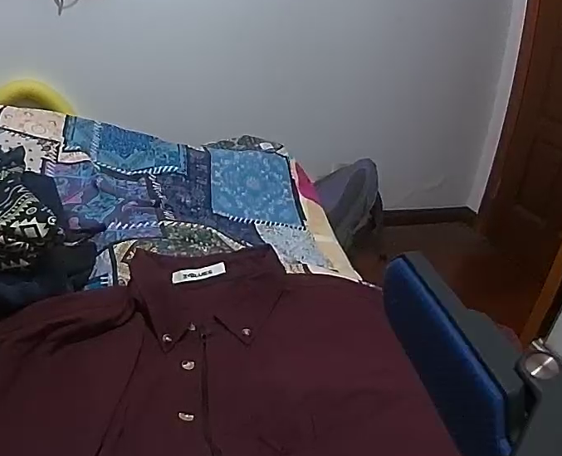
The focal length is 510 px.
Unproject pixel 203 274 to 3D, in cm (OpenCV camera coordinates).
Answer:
(-9.0, 5.6, 60.3)

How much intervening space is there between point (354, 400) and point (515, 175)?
2.209 metres

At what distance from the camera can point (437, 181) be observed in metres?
2.457

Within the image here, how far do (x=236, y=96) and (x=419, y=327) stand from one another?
1.781 meters

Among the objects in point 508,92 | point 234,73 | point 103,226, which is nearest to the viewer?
point 103,226

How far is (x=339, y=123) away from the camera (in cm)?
205.2

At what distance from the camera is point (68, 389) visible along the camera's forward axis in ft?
1.347

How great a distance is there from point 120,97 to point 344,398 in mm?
1481

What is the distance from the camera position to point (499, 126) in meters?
2.376

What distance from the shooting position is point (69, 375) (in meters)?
0.429

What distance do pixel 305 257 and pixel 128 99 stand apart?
3.435 feet

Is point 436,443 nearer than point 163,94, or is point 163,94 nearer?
point 436,443

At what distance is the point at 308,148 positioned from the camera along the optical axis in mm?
2044

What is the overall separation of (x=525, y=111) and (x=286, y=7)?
1.298m

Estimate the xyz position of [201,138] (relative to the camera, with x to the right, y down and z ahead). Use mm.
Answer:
(-291, -329, 1826)

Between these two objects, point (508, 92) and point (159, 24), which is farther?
point (508, 92)

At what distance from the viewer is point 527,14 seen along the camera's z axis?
2.129 meters

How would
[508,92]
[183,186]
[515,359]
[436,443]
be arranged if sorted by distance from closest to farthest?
[515,359], [436,443], [183,186], [508,92]

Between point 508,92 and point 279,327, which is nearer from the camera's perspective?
point 279,327

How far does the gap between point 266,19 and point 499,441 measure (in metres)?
1.815

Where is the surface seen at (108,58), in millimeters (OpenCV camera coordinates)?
(-568, -558, 1547)

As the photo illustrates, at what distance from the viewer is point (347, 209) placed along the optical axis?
183.7 cm

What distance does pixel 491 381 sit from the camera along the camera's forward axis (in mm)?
84
